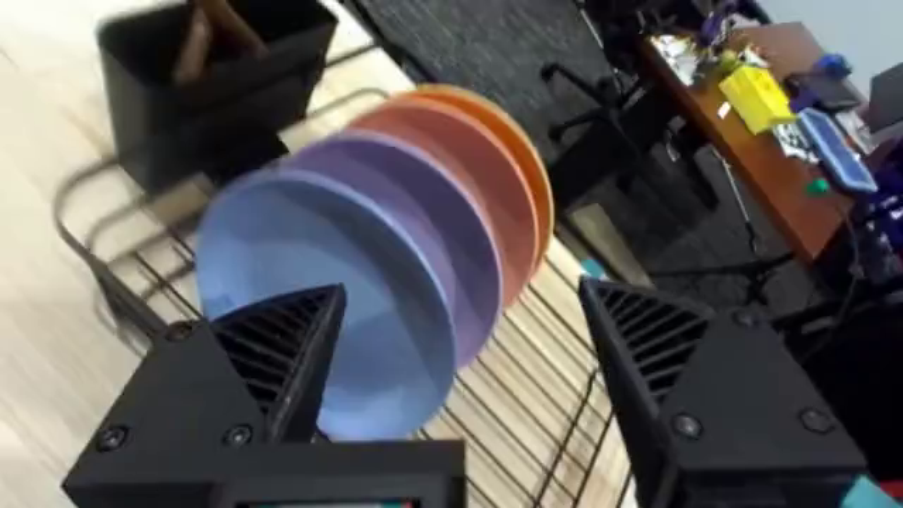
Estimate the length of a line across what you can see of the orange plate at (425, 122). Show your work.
Physical size ≈ 14.4 cm
Edge pixels: (395, 98), (534, 260)
Size in pixels = √((534 - 395)² + (260 - 98)²) = 213 px
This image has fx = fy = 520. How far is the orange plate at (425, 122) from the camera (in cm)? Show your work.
Depth = focal length · physical size / size in pixels = 520 · 14.4 / 213 = 35.2 cm
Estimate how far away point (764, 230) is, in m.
2.967
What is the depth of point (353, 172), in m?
0.335
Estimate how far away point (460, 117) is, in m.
0.331
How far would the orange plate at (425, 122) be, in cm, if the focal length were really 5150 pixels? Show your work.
Depth = focal length · physical size / size in pixels = 5150 · 14.4 / 213 = 348.2 cm
